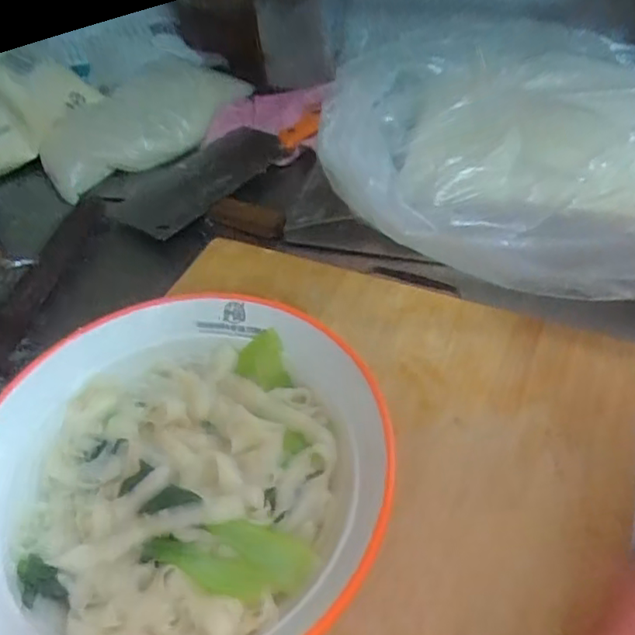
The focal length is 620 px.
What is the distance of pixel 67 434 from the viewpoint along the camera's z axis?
35.5cm

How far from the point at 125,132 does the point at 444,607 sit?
0.543m

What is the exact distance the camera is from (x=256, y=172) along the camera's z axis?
0.630 metres

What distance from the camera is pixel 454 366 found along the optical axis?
1.410ft

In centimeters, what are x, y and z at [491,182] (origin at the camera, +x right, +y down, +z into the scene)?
(12.7, -9.8, 44.8)

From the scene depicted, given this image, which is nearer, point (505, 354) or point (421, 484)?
point (421, 484)

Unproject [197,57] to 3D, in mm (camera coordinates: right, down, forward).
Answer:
(-135, -293, 696)

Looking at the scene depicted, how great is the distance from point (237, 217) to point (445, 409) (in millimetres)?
283

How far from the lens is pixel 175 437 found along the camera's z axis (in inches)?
13.06

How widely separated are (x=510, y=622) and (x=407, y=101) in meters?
0.425

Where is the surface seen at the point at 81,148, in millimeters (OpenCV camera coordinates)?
(-252, -180, 656)

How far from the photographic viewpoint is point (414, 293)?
475 mm

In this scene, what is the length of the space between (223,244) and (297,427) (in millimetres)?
240

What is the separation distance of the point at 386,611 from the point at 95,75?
2.070ft

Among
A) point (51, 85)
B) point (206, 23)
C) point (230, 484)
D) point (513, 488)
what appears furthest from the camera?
point (206, 23)

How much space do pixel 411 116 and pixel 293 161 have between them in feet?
0.480

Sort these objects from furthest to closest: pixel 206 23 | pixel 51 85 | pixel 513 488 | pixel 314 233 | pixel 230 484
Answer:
pixel 206 23 > pixel 51 85 > pixel 314 233 > pixel 513 488 > pixel 230 484

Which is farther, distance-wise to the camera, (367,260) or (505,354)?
(367,260)

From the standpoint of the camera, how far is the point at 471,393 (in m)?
0.417

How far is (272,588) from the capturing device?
305 mm

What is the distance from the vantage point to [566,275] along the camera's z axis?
17.29 inches

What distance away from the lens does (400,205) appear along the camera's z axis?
44.4 cm
